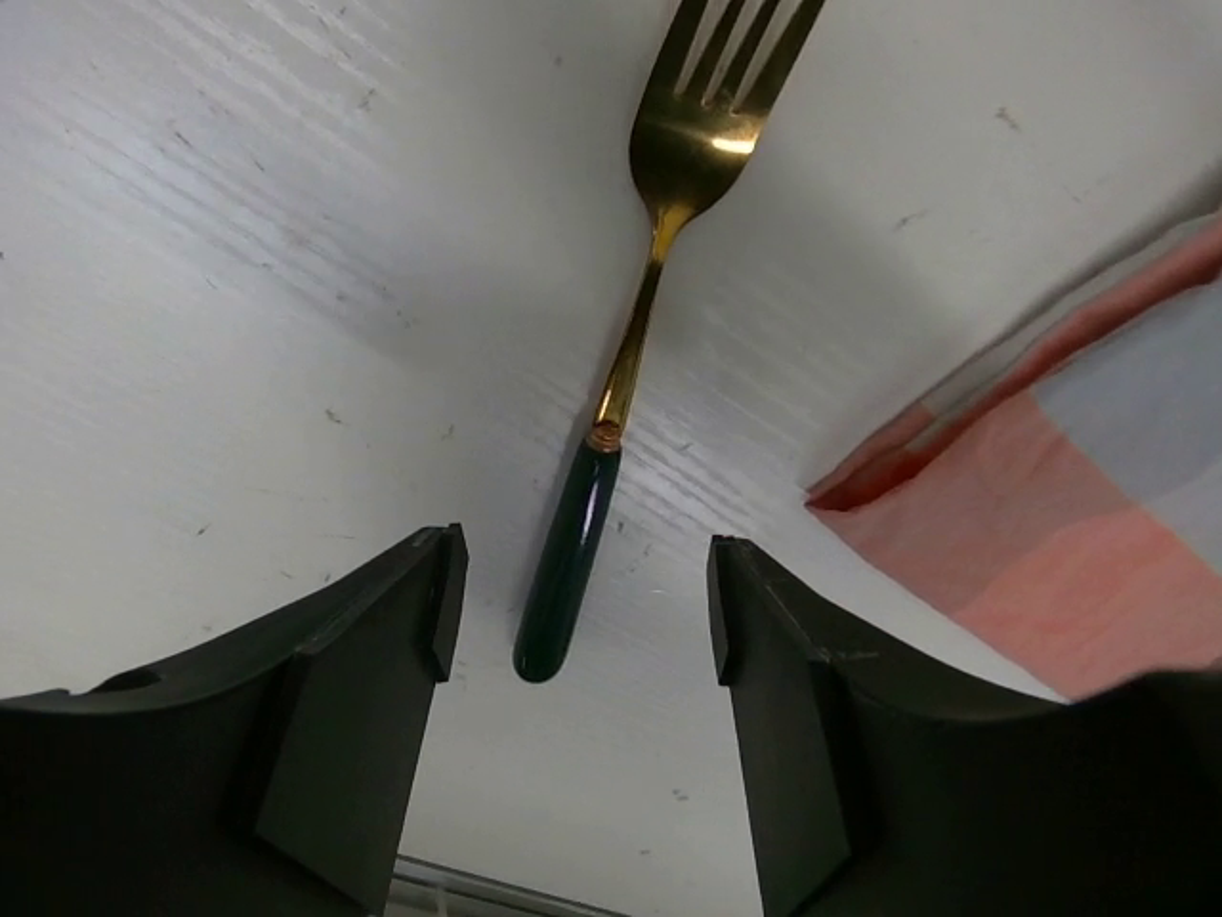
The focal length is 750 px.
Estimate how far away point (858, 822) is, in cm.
6.5
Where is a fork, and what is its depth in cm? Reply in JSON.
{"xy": [697, 125], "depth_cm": 14.0}
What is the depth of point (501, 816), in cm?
27.3
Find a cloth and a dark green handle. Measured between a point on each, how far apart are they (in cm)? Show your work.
Cloth: at (1041, 497), depth ≈ 18.8 cm
Dark green handle: at (558, 591), depth ≈ 19.8 cm
Offset in the image plane ≈ 12.5 cm
Depth offset = 19.8 - 18.8 = 1.0 cm
Distance = √(offset in the image plane² + depth offset²) = √(12.5² + 1.0²) = 12.5 cm
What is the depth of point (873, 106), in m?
0.144
